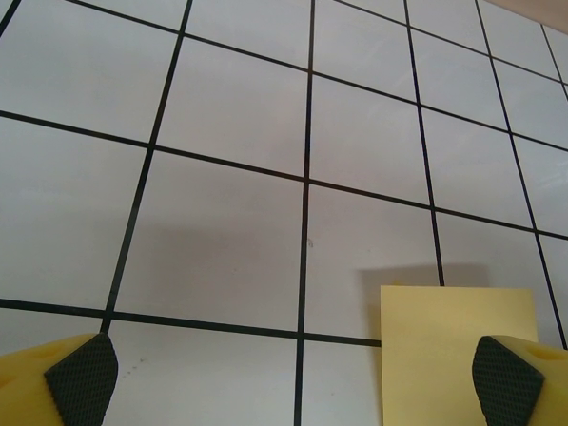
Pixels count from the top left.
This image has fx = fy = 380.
Which of the paper at (443,357) and the spot at (116,352) is at the greater distance from the camera?
Between the paper at (443,357) and the spot at (116,352), the greater distance from the camera belongs to the paper at (443,357).
Need depth of the spot at (525,139) from the camera.
The spot at (525,139) appears at a camera distance of 34.9 cm.
does the spot at (371,48) sit closer to the lens than the spot at (122,17) does
Write 1 for yes and 0 for no.
0
What's the camera depth reading for the spot at (470,62)?
The spot at (470,62) has a depth from the camera of 37.2 cm.
Find the depth of the spot at (542,85).
The range from the camera to the spot at (542,85) is 39.9 cm.
Can you tell how far the spot at (87,46) is from the camera?
The spot at (87,46) lies at roughly 24.3 cm from the camera.
